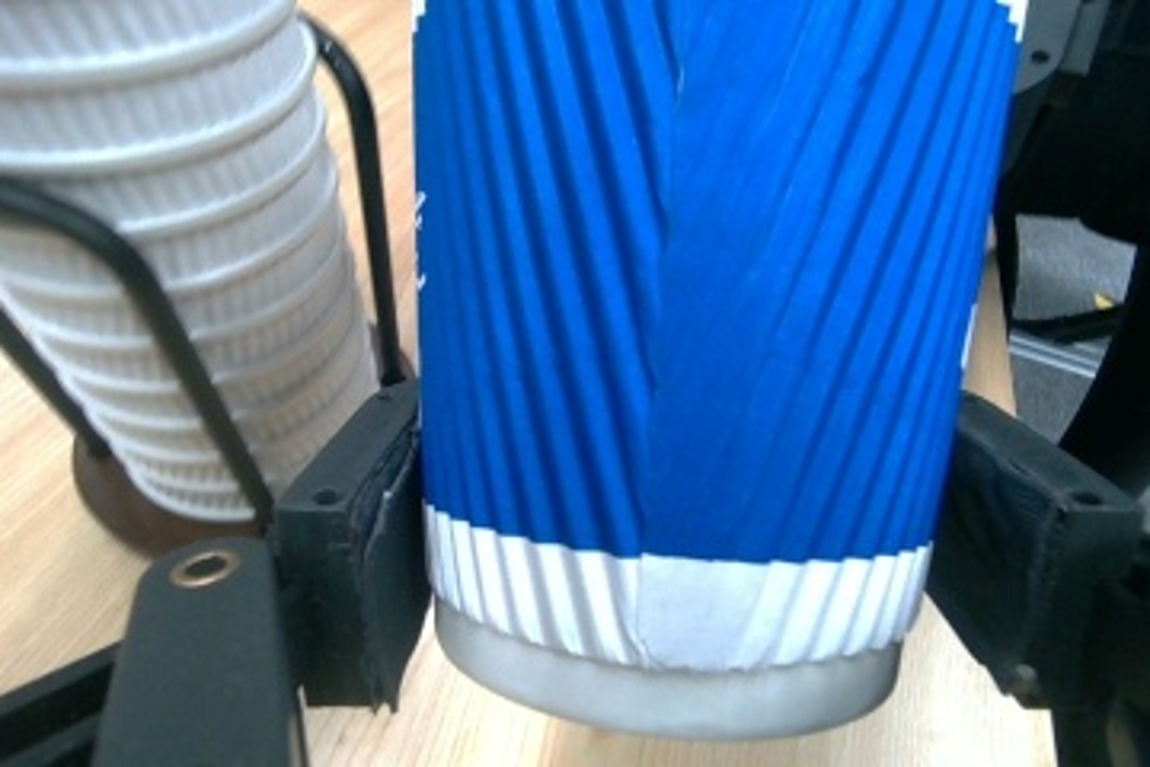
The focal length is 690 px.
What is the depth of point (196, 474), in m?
0.186
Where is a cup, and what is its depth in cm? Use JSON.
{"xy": [710, 167], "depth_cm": 5.3}
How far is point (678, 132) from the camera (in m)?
0.053
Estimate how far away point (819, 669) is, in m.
0.065
